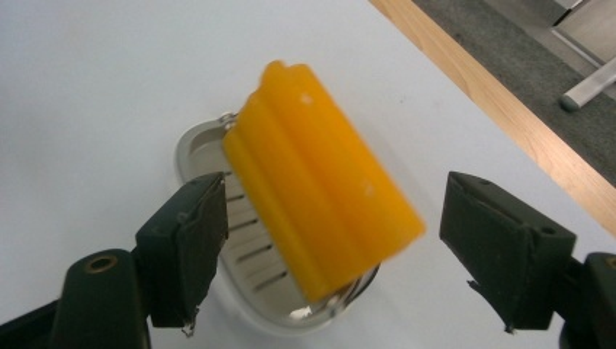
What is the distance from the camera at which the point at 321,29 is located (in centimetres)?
28.0

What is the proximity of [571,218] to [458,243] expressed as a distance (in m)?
0.203

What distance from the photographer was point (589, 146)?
43.85 inches

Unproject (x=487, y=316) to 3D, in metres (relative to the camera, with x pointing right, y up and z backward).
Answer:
(0.115, -0.090, -0.199)

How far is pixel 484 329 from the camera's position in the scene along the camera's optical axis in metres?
0.196

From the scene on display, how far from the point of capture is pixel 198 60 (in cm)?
25.7

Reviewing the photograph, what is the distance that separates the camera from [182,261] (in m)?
0.069

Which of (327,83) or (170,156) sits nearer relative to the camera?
(170,156)

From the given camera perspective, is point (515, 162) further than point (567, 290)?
Yes

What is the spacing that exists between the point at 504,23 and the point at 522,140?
1356mm

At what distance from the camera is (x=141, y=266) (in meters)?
0.068

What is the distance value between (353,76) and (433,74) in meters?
0.070

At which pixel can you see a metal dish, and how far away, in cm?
[207,149], 21.2 cm

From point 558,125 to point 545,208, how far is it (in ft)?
3.889

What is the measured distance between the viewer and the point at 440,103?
10.16 inches

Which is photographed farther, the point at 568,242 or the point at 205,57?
the point at 205,57

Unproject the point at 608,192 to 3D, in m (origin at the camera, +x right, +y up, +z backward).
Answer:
(0.244, -0.014, -0.254)

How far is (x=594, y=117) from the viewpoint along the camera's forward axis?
116.2 centimetres
